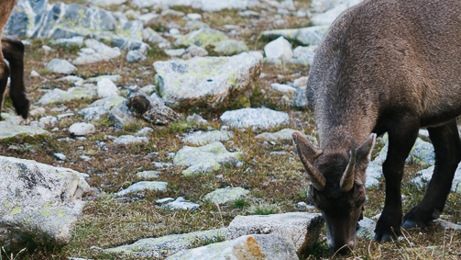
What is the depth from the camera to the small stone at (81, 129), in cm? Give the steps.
Opposite edges: (67, 129), (95, 129)
Real size across the line of sight ≈ 35.4 cm
Apparent size = 95 − 67 = 28 px
Focal length ≈ 1660 px
Distance = focal length × real size / apparent size = 1660 × 35.4 / 28 = 2098.7 cm
